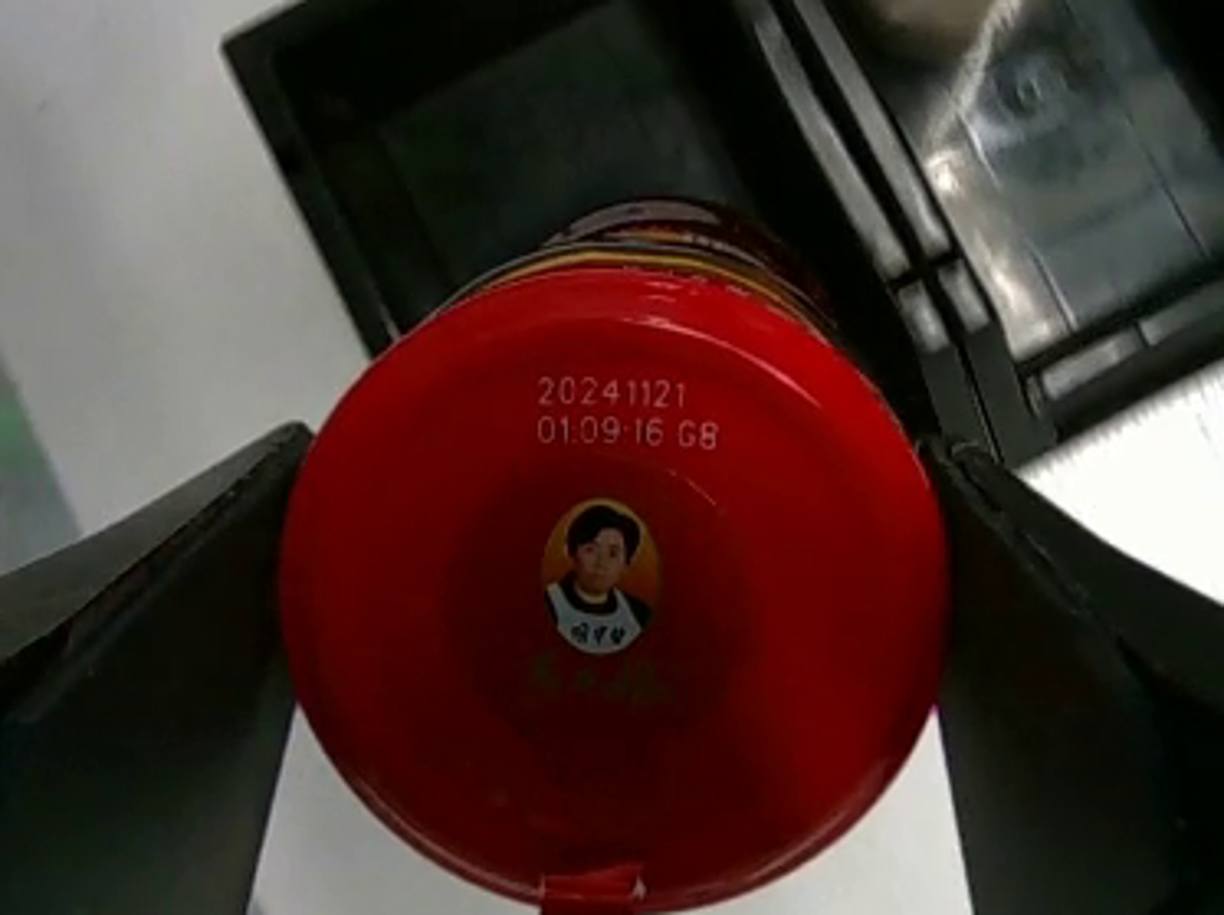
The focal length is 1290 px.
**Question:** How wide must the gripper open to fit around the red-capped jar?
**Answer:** In reality, the red-capped jar is 6 cm wide.

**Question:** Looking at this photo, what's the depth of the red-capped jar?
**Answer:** The camera depth at the red-capped jar is 12 cm.

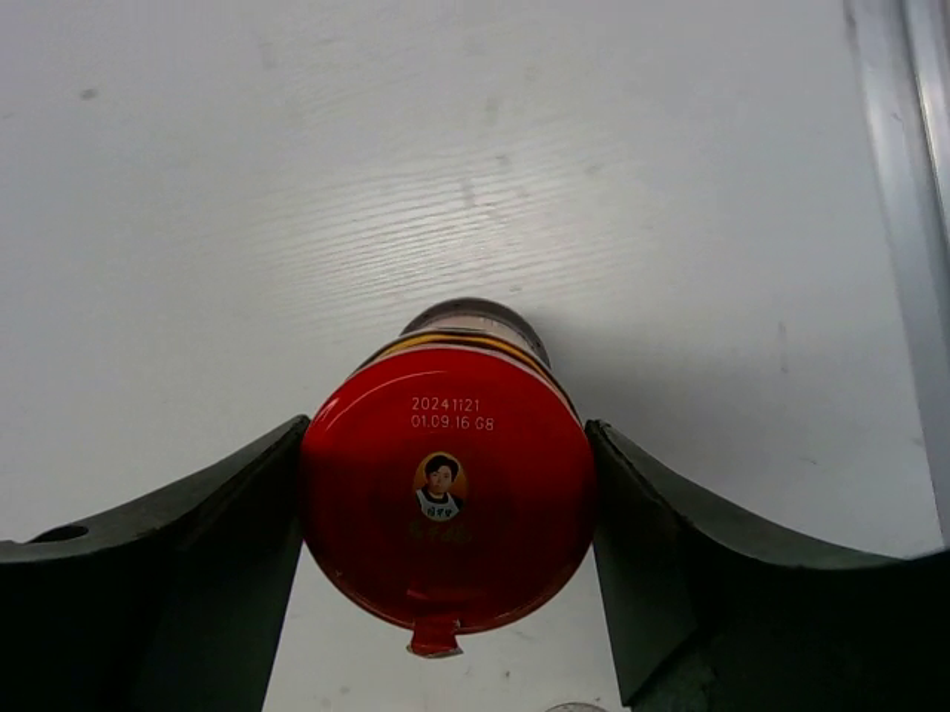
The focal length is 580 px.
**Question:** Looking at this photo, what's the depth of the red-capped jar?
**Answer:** The camera depth at the red-capped jar is 12 cm.

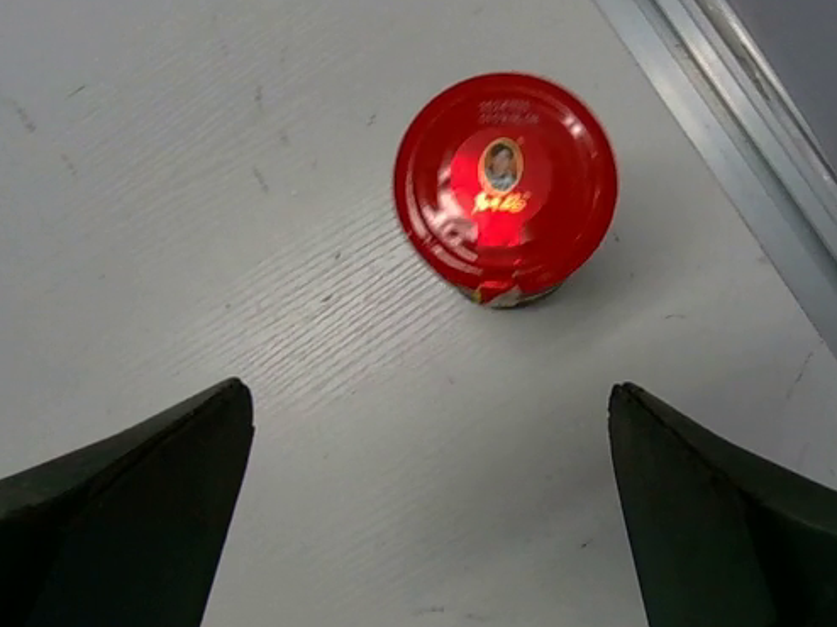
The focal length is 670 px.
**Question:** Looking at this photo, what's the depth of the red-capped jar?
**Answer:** The camera depth at the red-capped jar is 19 cm.

